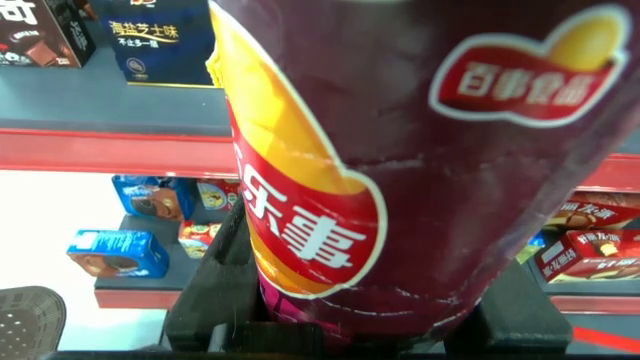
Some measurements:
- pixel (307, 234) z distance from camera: 0.05 m
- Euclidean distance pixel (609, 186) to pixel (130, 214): 0.82 m
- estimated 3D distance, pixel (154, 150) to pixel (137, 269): 0.41 m
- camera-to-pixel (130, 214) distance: 0.72 m
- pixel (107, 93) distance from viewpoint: 0.33 m
